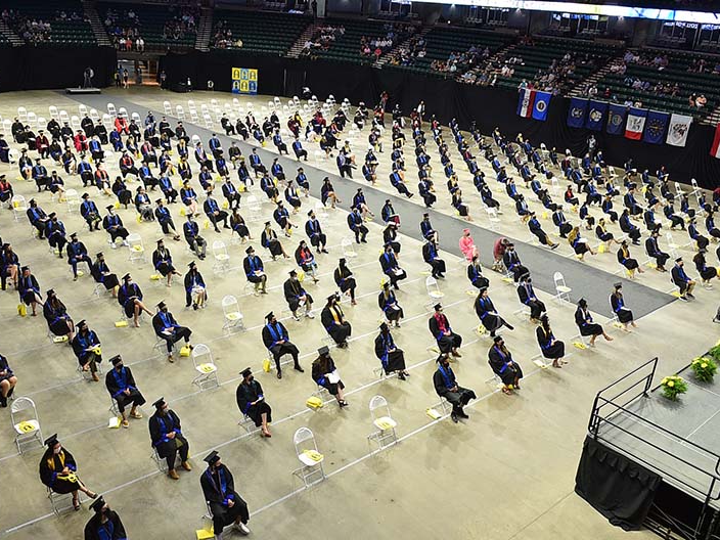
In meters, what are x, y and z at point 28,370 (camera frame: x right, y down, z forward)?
(-7.00, 2.12, 14.59)

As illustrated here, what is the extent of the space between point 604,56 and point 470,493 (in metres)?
37.4

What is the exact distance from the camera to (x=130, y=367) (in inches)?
589

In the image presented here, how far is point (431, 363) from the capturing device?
15.9m

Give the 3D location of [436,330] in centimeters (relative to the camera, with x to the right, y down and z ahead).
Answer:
(176, 141, 1612)

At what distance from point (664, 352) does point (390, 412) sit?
25.4 ft

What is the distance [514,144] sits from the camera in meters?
41.9

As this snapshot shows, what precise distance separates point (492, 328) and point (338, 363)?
13.1ft

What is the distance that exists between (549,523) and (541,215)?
60.2ft

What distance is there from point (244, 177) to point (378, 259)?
8498 millimetres

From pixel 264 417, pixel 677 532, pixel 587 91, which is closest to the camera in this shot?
pixel 677 532

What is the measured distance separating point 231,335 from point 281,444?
4.49 meters

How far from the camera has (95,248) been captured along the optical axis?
848 inches

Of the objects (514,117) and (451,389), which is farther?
(514,117)

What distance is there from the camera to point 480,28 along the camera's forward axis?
5144 centimetres

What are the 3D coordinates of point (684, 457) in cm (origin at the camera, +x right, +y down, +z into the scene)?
(496, 287, 1072)

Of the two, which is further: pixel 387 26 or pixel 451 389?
pixel 387 26

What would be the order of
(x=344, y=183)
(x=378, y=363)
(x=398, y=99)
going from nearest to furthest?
(x=378, y=363)
(x=344, y=183)
(x=398, y=99)

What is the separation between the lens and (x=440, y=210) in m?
27.7

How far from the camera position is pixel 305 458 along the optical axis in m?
11.7

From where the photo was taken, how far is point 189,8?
181 ft

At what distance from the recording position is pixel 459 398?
44.8 ft

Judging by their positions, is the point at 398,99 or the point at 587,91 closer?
the point at 587,91
